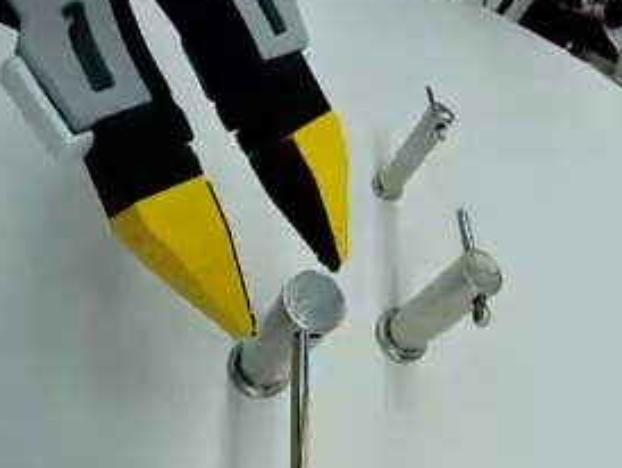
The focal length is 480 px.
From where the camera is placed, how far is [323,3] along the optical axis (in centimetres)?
37.9

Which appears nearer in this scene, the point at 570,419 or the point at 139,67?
the point at 139,67

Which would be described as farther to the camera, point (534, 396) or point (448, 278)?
point (534, 396)

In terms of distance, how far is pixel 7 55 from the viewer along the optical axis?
237mm

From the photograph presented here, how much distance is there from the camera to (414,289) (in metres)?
0.23

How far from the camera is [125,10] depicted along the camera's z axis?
0.11 metres

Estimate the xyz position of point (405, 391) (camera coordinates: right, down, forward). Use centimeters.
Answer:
(4.2, 6.9, 20.2)

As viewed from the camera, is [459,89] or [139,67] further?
[459,89]

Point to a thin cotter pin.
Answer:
(296, 412)

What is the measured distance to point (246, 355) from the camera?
17.2 cm

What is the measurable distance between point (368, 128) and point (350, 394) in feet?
0.56

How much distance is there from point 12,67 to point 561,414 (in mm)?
283

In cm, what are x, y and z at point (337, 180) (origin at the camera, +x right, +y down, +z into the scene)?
(0.8, -1.6, 14.5)

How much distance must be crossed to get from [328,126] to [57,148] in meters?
0.08

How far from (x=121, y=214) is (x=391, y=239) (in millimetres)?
166

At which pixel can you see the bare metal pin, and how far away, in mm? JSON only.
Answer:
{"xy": [287, 323], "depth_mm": 139}

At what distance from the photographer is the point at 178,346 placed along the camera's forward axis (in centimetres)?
17.8

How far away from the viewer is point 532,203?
0.32 metres

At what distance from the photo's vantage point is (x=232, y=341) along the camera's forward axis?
188 mm
